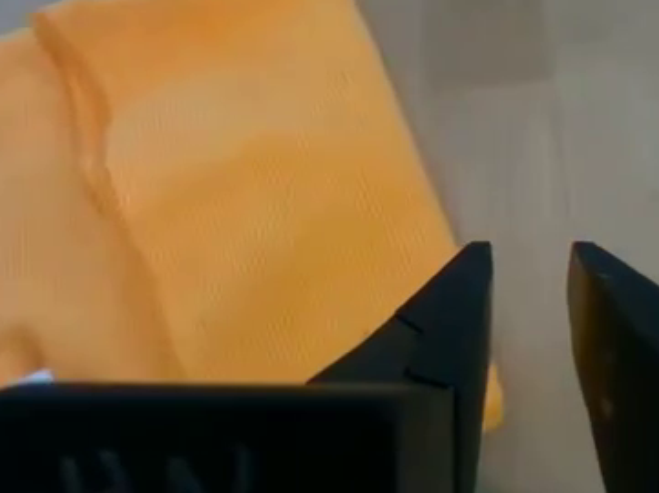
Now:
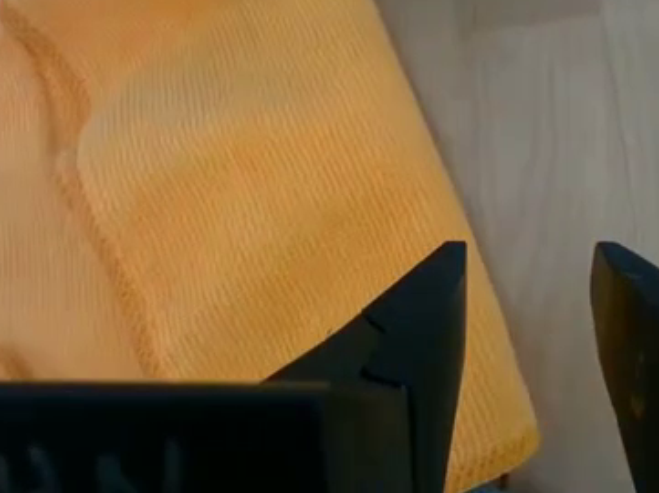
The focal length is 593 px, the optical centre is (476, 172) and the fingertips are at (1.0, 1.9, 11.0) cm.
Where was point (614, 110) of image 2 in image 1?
[558, 156]
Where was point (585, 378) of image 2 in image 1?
[551, 365]
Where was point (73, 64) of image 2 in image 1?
[99, 77]
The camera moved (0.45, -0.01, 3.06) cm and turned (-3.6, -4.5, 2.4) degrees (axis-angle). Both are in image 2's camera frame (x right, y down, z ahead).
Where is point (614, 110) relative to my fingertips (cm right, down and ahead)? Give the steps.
In image 1: (558, 156)
Lens distortion: small
Corrected for the turn = (558, 156) rotated by (3.6, 4.5, -2.4) degrees = (605, 114)
Parallax in x = 605 − 614 = -9 px, too small to triangulate
Depth by eye ≈ 17.6 cm
Right of the camera = (x − centre x) × depth ÷ focal length = (614 − 476) × 17.6 ÷ 593 = 4.1 cm
Down from the camera = (y − centre y) × depth ÷ focal length = (110 − 172) × 17.6 ÷ 593 = -1.8 cm
Offset = (right, down, depth) − fingertips = (4.1, -1.8, 17.6) − (1.0, 1.9, 11.0) = (3.1, -3.7, 6.6) cm
Between the fingers? no
